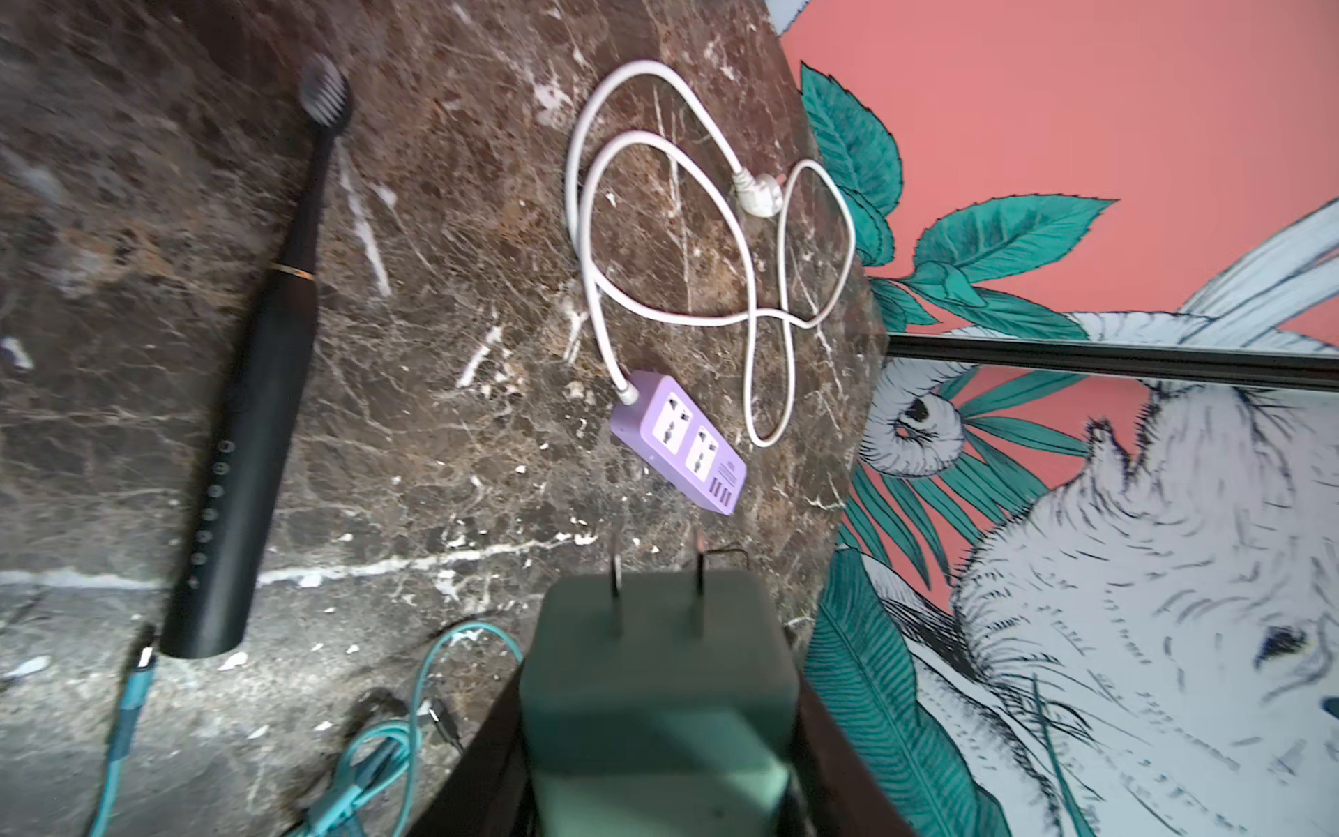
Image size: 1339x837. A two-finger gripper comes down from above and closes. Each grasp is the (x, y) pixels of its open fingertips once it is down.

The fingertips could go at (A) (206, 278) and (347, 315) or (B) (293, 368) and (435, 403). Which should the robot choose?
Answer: A

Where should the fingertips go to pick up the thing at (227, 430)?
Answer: [[192, 334], [333, 365]]

